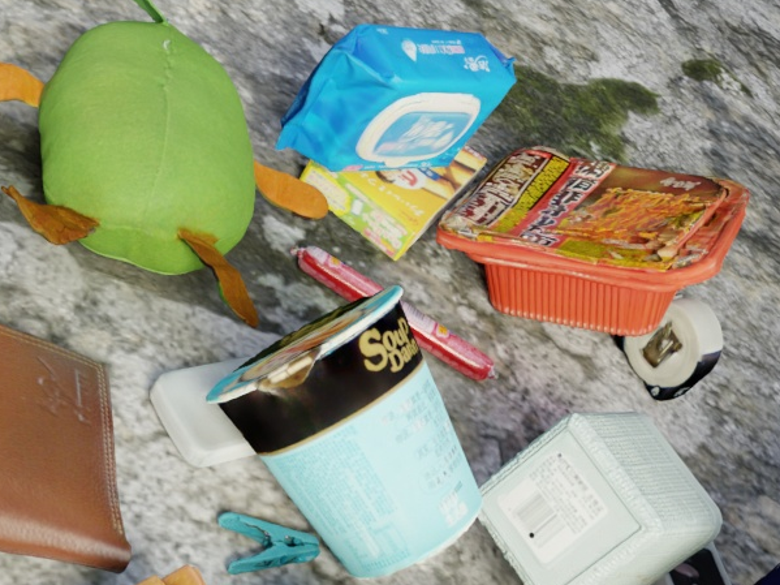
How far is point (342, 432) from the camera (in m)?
0.543
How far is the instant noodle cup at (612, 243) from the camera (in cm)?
82.1
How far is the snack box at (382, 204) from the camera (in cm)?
84.2
